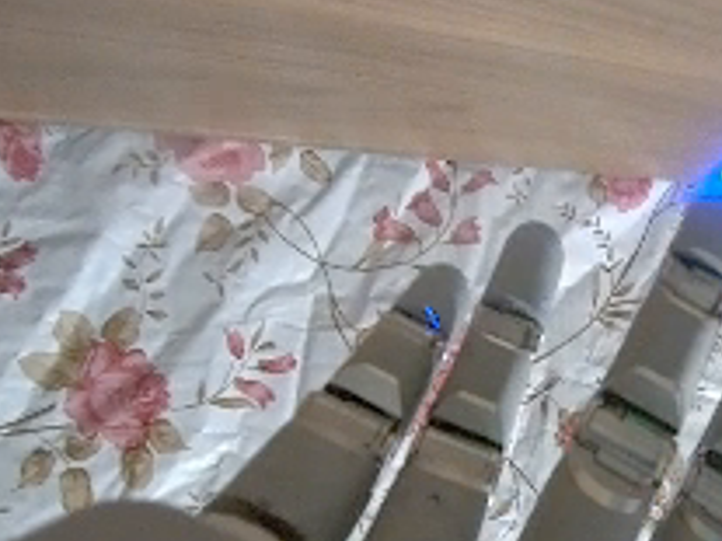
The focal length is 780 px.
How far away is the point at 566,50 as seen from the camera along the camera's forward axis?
1.347ft

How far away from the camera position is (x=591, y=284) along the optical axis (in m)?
0.577

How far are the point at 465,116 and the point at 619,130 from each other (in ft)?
0.335

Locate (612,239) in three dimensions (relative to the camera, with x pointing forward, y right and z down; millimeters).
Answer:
(586, 191, -25)

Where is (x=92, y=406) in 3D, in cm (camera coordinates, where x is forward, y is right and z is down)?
(52.1, -15.1, 7.9)

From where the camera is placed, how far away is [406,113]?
19.66 inches

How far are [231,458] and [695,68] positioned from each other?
353 mm

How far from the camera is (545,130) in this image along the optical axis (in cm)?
51.6

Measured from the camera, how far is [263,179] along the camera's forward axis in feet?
1.835

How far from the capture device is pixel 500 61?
0.426 metres

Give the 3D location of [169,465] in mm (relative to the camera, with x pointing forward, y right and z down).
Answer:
(518, -112, 113)

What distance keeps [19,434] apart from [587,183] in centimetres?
39.8

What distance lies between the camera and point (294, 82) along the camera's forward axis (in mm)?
465

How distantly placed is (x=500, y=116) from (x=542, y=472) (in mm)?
229

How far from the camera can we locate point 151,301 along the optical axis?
53.7 cm

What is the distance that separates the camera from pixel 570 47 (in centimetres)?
40.7
